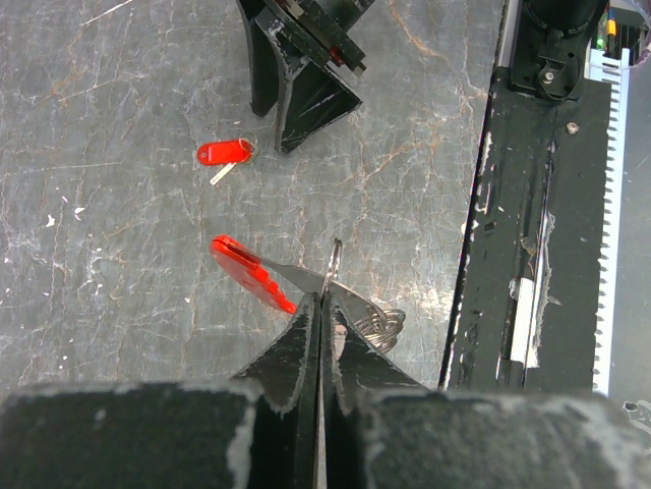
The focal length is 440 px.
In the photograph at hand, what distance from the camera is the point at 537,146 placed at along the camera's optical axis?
40.6 centimetres

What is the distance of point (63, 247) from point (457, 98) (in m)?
0.380

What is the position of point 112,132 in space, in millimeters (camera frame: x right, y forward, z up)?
(-196, 403, 102)

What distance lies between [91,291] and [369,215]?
241 mm

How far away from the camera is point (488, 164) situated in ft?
1.315

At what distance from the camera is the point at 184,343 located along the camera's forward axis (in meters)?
0.349

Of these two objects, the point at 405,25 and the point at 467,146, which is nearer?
the point at 467,146

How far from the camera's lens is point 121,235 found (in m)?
0.374

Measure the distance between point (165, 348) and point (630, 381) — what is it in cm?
36.9

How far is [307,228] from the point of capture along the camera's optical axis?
1.244 feet

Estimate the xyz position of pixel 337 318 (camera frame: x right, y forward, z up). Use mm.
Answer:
(3, 118, -20)

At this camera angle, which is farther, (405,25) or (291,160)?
(405,25)

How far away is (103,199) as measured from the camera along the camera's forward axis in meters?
0.384

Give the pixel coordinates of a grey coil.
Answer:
[385,326]

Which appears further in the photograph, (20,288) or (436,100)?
(436,100)

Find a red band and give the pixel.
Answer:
[247, 271]

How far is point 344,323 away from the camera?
0.113 meters

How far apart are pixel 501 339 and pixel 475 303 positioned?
3.5 centimetres

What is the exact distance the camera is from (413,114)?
416 millimetres
